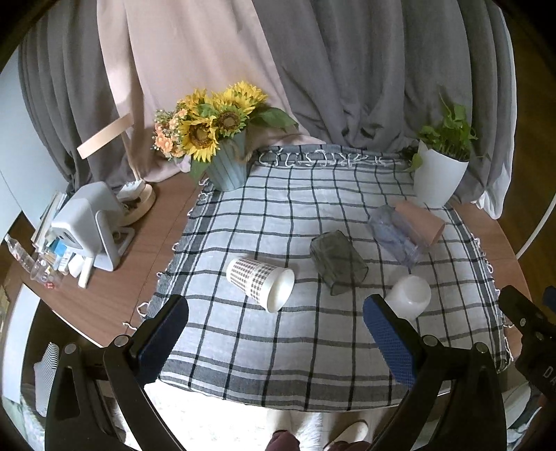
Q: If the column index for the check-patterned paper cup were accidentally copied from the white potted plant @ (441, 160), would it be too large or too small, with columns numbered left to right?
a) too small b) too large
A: b) too large
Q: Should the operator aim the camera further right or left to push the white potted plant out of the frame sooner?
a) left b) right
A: a) left
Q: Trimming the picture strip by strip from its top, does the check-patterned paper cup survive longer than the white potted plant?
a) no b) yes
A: b) yes
